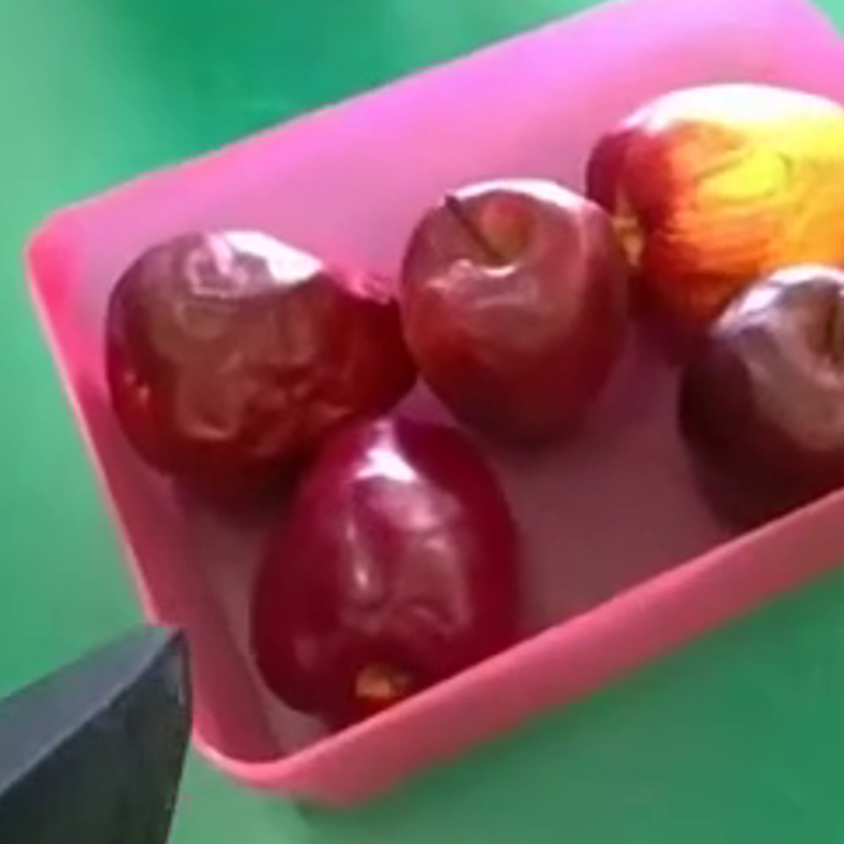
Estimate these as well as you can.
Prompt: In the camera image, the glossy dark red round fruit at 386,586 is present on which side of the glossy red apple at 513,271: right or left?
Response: left

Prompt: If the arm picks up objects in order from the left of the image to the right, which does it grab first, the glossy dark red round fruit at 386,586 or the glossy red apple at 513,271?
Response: the glossy dark red round fruit

